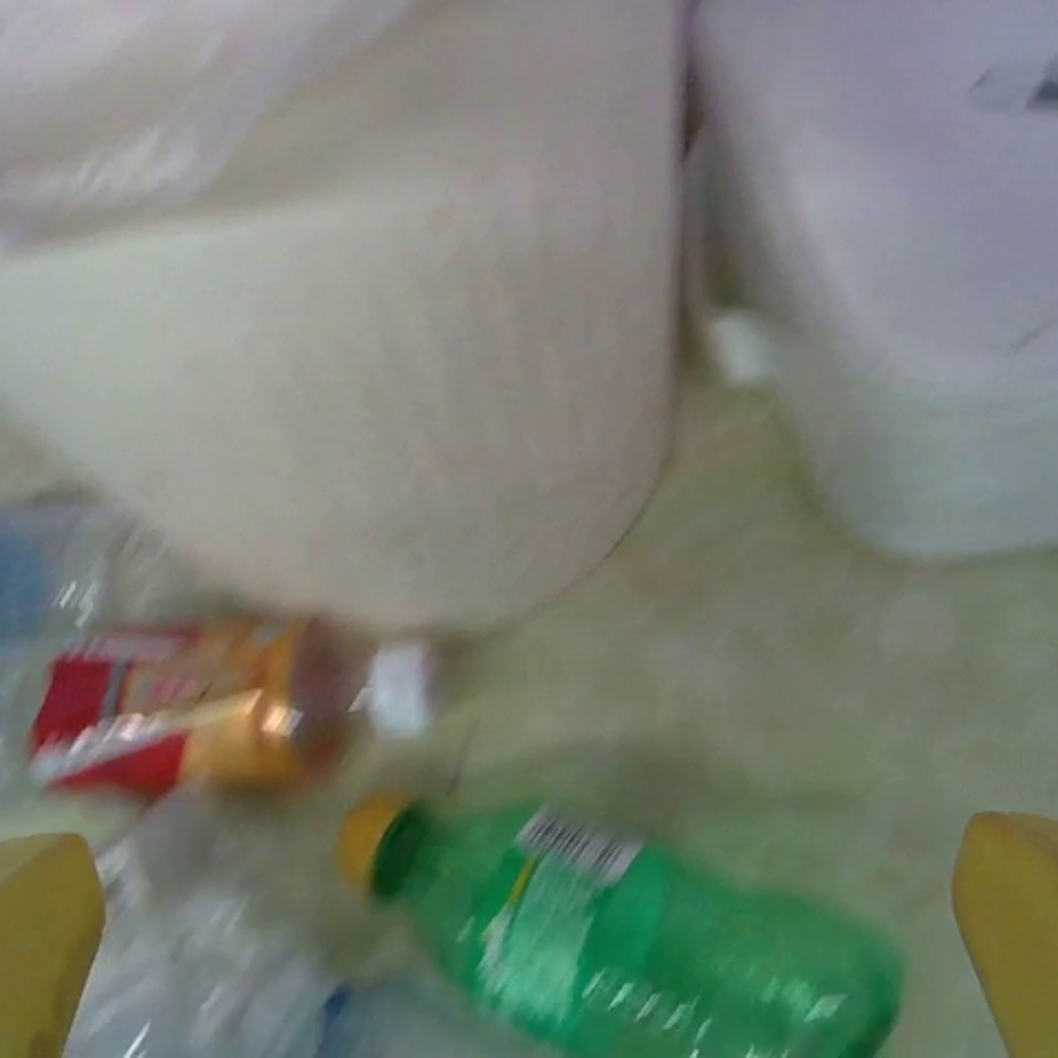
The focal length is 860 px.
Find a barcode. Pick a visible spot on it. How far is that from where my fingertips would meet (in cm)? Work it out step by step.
Where the fingertips would meet: at (525, 866), depth ≈ 9.3 cm
Barcode: at (602, 854), depth ≈ 22.4 cm
Ahead = object depth − fingertip depth = 22.4 − 9.3 = 13.1 cm
Right of the fingertips ≈ 2.3 cm
Down from the fingertips ≈ 4.8 cm
Distance = √(ahead² + right² + down²) = √(13.1² + 2.3² + 4.8²) = 14.1 cm
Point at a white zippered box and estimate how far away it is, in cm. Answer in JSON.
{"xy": [959, 186], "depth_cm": 27.3}
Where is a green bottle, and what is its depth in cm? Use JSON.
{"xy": [578, 931], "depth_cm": 21.5}
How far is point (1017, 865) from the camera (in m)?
0.08
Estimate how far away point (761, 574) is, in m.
0.32
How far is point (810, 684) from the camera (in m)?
0.29
